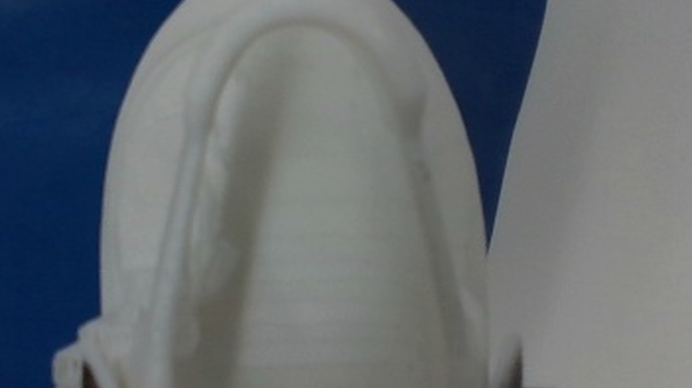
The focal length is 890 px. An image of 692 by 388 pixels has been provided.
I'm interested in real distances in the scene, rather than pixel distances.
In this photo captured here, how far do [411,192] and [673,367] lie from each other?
0.075m

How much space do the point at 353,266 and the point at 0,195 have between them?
0.354ft

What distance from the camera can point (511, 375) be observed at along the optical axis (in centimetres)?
21.0

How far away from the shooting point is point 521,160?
0.195 m

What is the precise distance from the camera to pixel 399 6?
0.601ft

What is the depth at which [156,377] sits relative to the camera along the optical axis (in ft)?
0.333

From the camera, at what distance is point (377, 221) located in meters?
0.117

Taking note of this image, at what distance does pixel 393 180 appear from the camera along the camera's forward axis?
122 mm

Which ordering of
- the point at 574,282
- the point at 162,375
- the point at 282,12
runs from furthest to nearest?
the point at 574,282 > the point at 282,12 > the point at 162,375

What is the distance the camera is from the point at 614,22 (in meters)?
0.186

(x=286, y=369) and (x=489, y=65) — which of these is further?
(x=489, y=65)

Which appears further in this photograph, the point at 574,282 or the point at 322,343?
the point at 574,282

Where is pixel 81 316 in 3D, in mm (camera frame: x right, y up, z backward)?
(-61, -28, -200)

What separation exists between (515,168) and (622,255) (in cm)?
3.2

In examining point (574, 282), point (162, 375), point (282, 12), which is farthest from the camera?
point (574, 282)

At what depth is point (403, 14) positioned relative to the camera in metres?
0.184

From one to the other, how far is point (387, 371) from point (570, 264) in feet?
0.334

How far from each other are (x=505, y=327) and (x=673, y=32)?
72 millimetres

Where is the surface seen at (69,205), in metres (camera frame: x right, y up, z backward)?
(-0.061, -0.003, -0.192)

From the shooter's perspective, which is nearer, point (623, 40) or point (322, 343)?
point (322, 343)

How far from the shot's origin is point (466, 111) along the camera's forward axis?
190 millimetres

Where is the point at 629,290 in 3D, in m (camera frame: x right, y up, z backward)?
(0.063, -0.022, -0.205)

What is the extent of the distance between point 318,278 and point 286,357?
11mm
